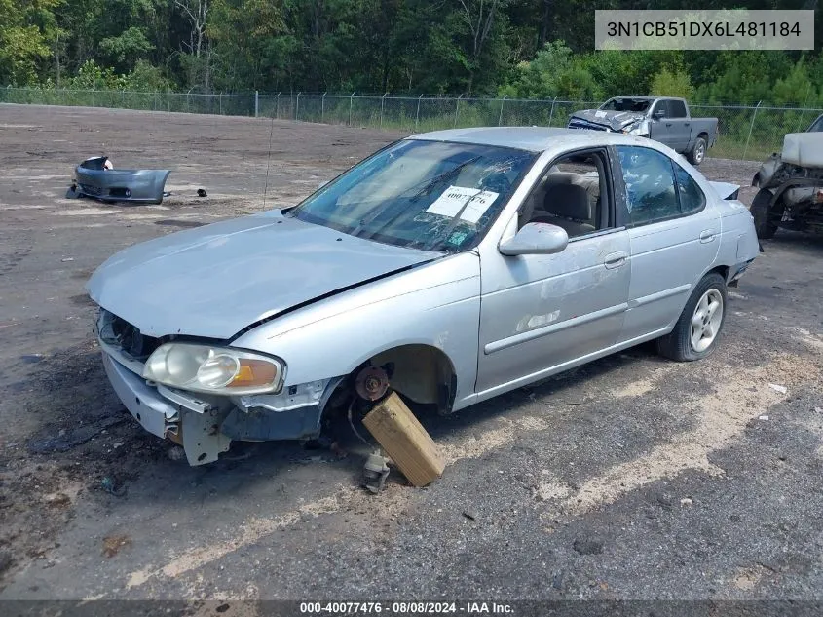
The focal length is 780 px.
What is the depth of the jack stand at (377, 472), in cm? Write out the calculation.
Edges: (382, 455), (367, 490)
Real size ≈ 18.3 cm
Size in the image = sqrt((382 - 367)^2 + (490 - 455)^2) = 38 px
Distance from the camera = focal length * real size / size in the image = 780 * 18.3 / 38 = 375.6 cm
